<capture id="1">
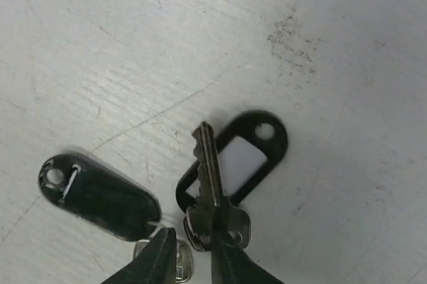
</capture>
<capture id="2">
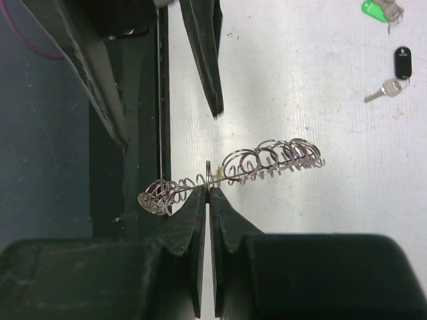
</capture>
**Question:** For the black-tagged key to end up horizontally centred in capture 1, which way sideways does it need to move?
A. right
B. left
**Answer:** A

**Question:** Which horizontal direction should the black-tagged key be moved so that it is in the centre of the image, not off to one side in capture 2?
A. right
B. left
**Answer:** B

